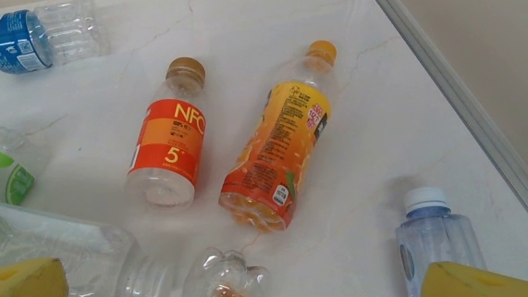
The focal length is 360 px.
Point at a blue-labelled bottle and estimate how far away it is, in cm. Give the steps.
Pixel: (22, 42)
Opposite edges: (22, 10), (34, 69)
Apparent span = sqrt((34 - 22)**2 + (69 - 10)**2) = 60 px
Real span ~ 6.3 cm
Distance from the camera = focal length * real span / apparent span = 360 * 6.3 / 60 = 37.8 cm
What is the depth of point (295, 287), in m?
0.297
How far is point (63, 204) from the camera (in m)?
0.341
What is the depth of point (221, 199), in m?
0.299
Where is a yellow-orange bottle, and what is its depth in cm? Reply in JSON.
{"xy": [263, 183], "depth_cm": 28.0}
